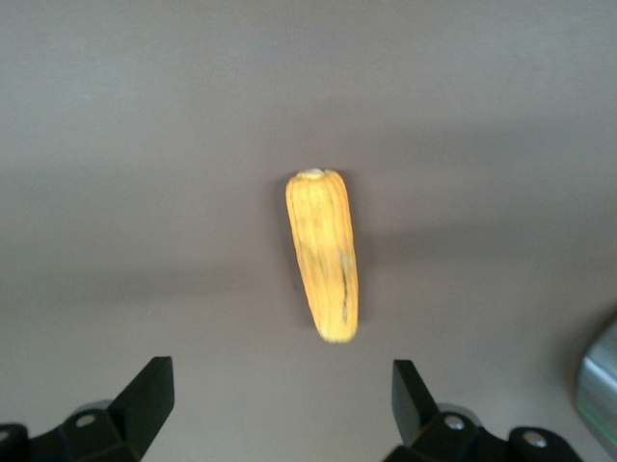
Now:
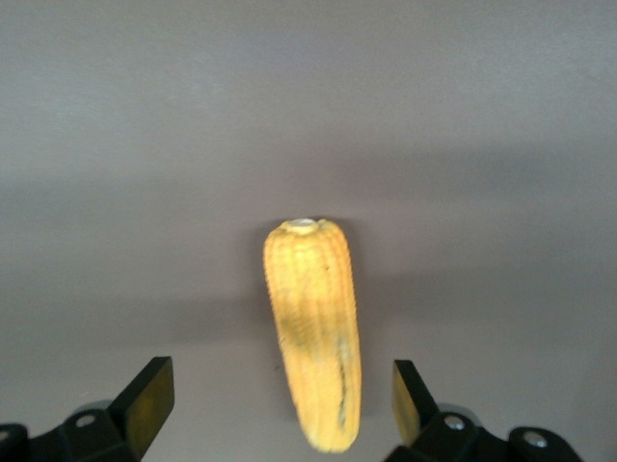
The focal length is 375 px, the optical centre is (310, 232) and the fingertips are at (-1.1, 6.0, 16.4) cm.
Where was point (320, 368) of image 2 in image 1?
[329, 276]
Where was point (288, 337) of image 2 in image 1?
[304, 254]
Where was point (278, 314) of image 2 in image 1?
[296, 237]
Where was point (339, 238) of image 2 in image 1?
[340, 181]
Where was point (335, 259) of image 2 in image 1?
[337, 196]
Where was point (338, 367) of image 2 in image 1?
[342, 275]
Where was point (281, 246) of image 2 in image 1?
[299, 187]
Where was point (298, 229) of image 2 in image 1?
[310, 175]
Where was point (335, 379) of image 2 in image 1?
[340, 284]
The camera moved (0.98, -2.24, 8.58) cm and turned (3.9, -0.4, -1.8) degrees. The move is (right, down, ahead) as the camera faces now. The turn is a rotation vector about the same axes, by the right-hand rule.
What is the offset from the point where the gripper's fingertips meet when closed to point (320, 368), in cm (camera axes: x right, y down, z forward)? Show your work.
Same point in image 1: (329, 276)
Lens distortion: small
With the camera's turn undone = (329, 276) rotated by (-3.9, 0.4, 1.8) degrees = (330, 303)
Shift in y = 303 − 368 = -65 px
Pixels from centre = 303 − 232 = 71 px
Depth = (focal length × move down − pixels from centre × move ahead) / shift = (375 × (-2.24) − 71 × 8.58) / (-65) = (-840 − 609.18) / (-65) = -1449.18 / (-65) = 22.3 cm
Right of the camera = (x − centre x) × depth / focal length = (320 − 310) × 22.3 / 375 = 0.6 cm
Down from the camera = (y − centre y) × depth / focal length = (368 − 232) × 22.3 / 375 = 8.1 cm
From the fingertips = (right, down, depth) − fingertips = (0.6, 8.1, 22.3) − (-1.1, 6.0, 16.4) = (1.7, 2.1, 5.9) cm
Between the fingers? no
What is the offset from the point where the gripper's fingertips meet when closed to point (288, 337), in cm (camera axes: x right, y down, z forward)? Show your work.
Same point in image 1: (304, 254)
Lens distortion: small
With the camera's turn undone = (304, 254) rotated by (-3.9, 0.4, 1.8) degrees = (305, 280)
Shift in y = 280 − 337 = -57 px
Pixels from centre = 280 − 232 = 48 px
Depth = (focal length × move down − pixels from centre × move ahead) / shift = (375 × (-2.24) − 48 × 8.58) / (-57) = (-840 − 411.84) / (-57) = -1251.84 / (-57) = 22.0 cm
Right of the camera = (x − centre x) × depth / focal length = (288 − 310) × 22.0 / 375 = -1.3 cm
Down from the camera = (y − centre y) × depth / focal length = (337 − 232) × 22.0 / 375 = 6.2 cm
From the fingertips = (right, down, depth) − fingertips = (-1.3, 6.2, 22.0) − (-1.1, 6.0, 16.4) = (-0.2, 0.2, 5.6) cm
Between the fingers? no
